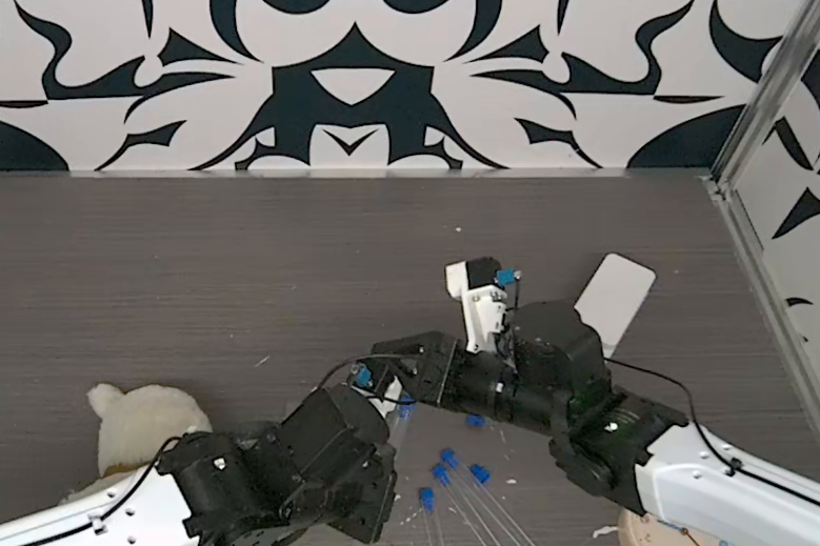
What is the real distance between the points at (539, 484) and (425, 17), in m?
0.610
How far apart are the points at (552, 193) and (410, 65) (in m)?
0.311
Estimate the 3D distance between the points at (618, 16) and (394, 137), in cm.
35.6
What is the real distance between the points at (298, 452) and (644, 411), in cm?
27.9
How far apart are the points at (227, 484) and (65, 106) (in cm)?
79.4
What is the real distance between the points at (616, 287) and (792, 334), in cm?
28.6
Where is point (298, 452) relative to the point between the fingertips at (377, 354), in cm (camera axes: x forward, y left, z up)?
-22.6, 7.4, -4.3
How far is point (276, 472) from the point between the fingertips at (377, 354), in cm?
24.4
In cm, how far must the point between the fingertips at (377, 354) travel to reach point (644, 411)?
26.1
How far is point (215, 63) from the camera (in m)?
1.118
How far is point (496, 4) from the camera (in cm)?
105.1
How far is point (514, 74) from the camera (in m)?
1.127
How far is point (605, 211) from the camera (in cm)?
125.8
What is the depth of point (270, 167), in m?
1.263
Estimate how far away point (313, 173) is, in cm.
127.0
